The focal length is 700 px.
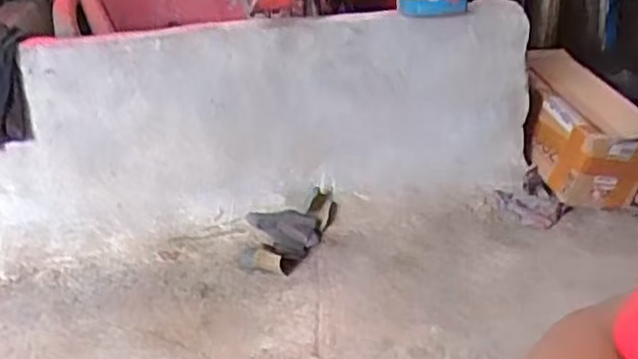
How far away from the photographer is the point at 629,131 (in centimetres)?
200.8

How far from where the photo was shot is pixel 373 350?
3.839 ft

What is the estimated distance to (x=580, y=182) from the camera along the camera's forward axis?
5.123ft

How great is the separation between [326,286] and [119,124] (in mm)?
545

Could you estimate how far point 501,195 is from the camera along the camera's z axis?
163.1 cm

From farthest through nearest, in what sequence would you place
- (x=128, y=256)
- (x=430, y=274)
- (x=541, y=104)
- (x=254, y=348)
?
(x=541, y=104), (x=128, y=256), (x=430, y=274), (x=254, y=348)

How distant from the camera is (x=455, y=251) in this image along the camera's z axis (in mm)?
1436

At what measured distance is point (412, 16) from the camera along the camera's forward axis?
5.025ft

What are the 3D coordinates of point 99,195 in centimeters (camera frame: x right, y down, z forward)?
(-46.8, 3.3, 150.3)

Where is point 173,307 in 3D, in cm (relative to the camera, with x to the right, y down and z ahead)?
(-27.5, 24.2, 133.3)

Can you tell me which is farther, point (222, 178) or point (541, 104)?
point (541, 104)

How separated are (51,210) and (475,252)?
0.899 meters

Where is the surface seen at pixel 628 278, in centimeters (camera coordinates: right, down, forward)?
(62.8, 20.0, 141.6)

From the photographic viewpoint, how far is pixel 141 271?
4.834 ft

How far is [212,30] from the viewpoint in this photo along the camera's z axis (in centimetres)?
143.4

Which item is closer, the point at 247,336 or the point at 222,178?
the point at 247,336

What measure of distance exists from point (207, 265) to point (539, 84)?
38.24 inches

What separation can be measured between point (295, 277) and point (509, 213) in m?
0.543

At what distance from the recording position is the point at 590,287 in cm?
138.5

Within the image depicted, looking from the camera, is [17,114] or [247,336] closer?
[247,336]

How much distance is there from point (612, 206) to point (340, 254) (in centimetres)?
64.7

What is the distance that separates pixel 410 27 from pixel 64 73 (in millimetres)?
721

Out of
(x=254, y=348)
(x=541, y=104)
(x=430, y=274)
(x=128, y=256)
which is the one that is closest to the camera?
(x=254, y=348)
